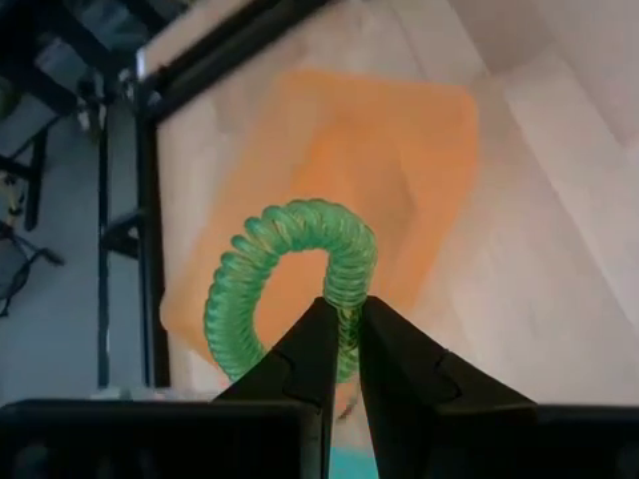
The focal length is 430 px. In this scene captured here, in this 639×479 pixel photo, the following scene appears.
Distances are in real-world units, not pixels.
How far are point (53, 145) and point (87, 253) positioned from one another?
0.976 metres

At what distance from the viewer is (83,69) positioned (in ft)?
8.083

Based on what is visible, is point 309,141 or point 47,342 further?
point 47,342

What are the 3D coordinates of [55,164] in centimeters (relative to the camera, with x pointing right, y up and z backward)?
(-155.5, 44.2, -248.0)

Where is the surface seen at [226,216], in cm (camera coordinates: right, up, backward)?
(-8.5, 2.1, -39.3)

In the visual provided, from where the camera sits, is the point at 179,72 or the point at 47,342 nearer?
the point at 179,72

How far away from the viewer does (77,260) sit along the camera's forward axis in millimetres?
2054

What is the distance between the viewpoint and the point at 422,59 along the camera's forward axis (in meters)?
0.394

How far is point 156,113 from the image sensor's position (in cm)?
56.9

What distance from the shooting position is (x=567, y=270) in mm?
282

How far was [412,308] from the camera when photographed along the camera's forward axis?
32.5cm

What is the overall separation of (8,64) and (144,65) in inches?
73.83

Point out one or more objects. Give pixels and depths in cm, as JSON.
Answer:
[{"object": "green spring keychain", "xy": [292, 272], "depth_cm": 38.4}, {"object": "orange tray", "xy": [412, 147], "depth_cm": 36.8}]

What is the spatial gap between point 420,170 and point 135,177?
0.358 m

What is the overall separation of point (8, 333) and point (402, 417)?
8.924 ft

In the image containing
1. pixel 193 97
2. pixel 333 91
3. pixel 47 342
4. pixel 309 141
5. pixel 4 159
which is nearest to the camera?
pixel 333 91

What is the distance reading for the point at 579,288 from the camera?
275mm

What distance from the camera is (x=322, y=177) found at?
1.339ft
